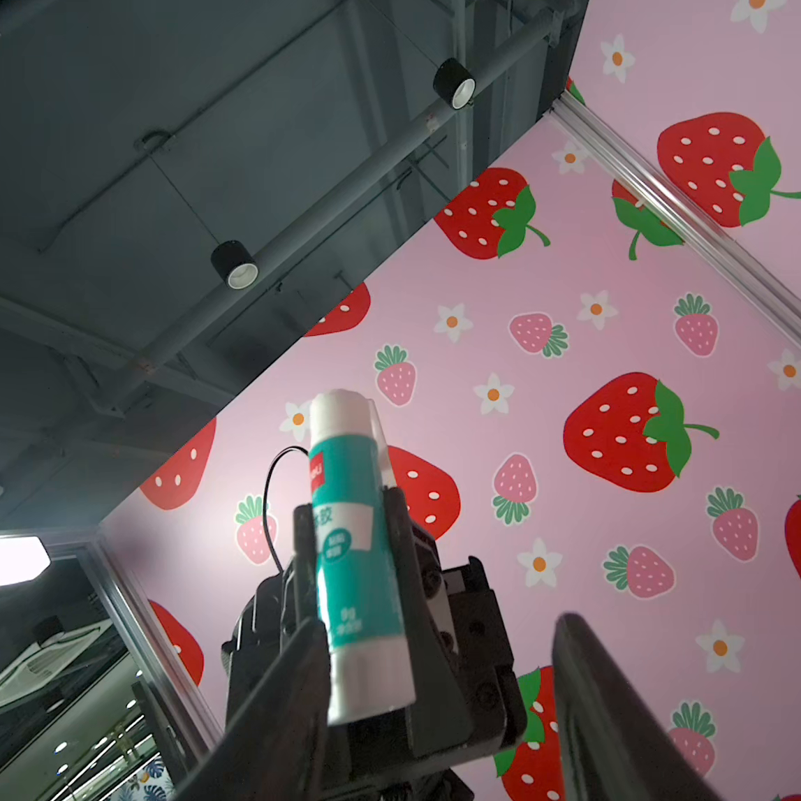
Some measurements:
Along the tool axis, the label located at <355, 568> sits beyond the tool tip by 0.015 metres.
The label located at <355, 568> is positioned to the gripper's left.
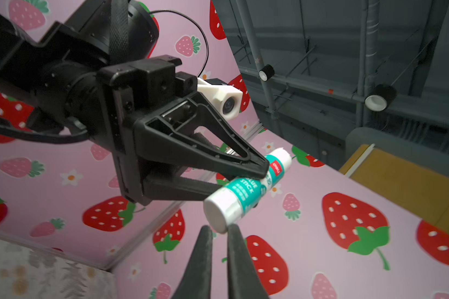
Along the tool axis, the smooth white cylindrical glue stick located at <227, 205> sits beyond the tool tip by 0.005 metres.
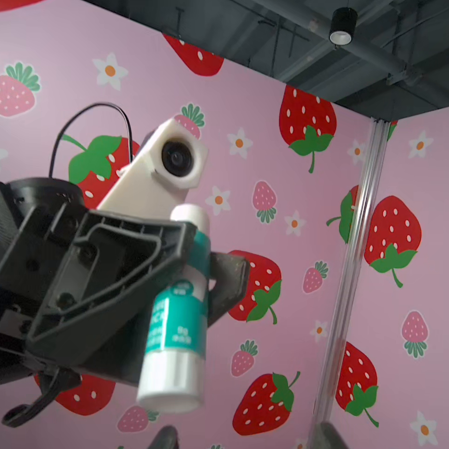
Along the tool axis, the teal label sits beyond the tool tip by 0.027 metres.
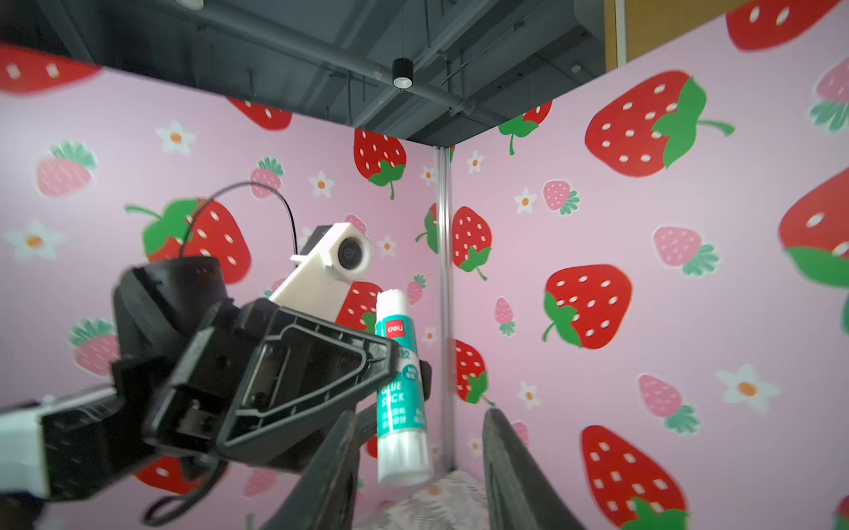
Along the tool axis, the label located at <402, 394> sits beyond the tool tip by 0.017 metres.
